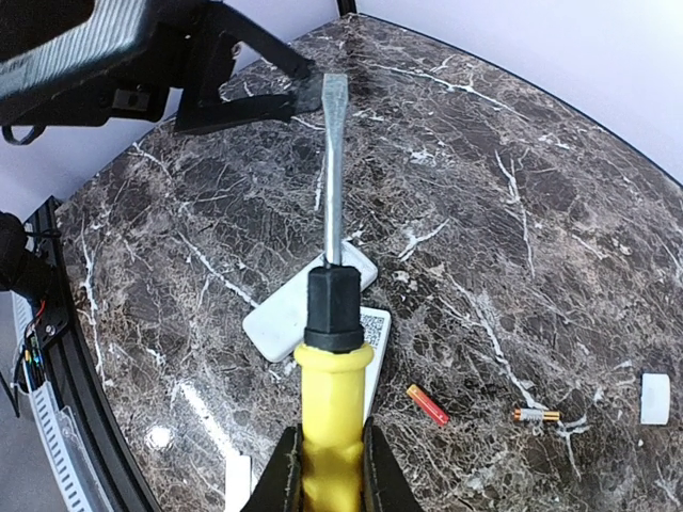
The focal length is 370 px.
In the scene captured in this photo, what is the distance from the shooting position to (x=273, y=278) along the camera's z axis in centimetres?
37.0

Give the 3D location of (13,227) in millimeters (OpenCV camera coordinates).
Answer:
(-398, -36, 337)

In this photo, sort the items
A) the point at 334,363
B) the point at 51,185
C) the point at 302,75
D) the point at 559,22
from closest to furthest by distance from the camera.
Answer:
the point at 334,363 < the point at 302,75 < the point at 559,22 < the point at 51,185

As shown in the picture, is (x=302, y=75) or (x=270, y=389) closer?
(x=302, y=75)

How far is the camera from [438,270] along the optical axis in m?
0.34

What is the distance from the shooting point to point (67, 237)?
47.3 cm

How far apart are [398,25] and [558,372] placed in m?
0.67

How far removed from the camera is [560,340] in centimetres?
28.5

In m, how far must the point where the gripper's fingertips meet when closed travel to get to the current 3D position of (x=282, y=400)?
0.23

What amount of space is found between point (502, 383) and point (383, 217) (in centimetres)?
20.5

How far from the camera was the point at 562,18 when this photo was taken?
14.18 inches

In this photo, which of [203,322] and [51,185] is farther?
[51,185]

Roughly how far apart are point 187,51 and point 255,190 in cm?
29.1

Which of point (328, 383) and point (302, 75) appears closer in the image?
point (328, 383)

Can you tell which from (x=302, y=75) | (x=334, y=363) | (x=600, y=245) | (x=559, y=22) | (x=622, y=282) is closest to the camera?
(x=334, y=363)

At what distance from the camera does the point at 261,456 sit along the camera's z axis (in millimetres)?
285

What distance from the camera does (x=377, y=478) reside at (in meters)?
0.06

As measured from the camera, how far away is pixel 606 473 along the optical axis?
217 mm

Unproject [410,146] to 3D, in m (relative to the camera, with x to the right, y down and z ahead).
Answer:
(0.097, -0.135, 0.428)

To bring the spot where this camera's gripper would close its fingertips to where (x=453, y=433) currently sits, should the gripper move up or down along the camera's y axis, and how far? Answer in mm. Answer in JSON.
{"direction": "down", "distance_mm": 95}

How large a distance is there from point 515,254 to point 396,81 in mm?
319

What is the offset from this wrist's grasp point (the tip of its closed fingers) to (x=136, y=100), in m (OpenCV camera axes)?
(-0.091, -0.124, 0.049)

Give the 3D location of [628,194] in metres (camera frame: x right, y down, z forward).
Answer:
(0.362, -0.076, 0.341)

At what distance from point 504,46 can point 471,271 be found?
16.00 inches

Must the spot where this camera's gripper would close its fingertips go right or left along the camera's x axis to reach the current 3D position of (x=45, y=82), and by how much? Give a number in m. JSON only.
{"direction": "left", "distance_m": 0.066}

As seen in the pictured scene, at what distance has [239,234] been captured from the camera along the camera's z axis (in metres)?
0.41

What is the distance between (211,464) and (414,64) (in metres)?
0.60
